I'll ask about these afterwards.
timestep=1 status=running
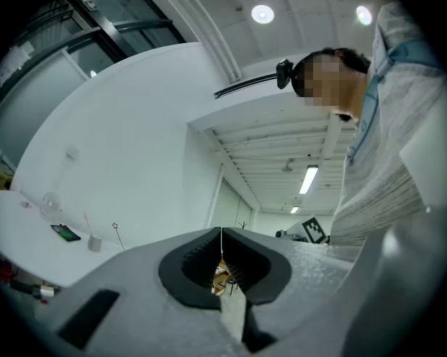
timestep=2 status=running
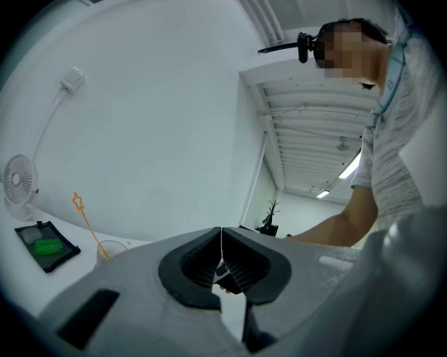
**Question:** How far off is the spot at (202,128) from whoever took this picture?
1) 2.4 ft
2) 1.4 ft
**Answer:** 1

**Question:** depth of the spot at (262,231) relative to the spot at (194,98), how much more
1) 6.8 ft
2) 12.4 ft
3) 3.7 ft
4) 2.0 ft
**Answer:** 1

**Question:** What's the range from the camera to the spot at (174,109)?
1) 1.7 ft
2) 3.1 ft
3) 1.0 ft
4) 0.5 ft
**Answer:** 1

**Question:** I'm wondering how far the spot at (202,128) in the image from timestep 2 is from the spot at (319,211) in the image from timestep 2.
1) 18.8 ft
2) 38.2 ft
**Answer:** 1

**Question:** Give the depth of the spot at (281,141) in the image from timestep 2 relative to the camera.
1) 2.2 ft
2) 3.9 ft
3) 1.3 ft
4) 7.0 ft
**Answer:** 4

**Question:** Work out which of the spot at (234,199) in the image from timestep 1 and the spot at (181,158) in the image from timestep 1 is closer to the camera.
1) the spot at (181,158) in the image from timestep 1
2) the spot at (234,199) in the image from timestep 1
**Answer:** 1

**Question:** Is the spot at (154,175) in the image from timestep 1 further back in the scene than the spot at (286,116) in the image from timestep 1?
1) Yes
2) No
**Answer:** 2

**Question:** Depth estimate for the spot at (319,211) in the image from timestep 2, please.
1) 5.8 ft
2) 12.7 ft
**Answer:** 2

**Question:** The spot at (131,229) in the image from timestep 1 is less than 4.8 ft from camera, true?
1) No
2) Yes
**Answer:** 2

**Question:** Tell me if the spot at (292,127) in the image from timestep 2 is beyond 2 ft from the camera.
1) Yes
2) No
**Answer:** 1

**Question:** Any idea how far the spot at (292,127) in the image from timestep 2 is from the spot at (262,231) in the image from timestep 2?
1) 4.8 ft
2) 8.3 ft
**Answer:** 2

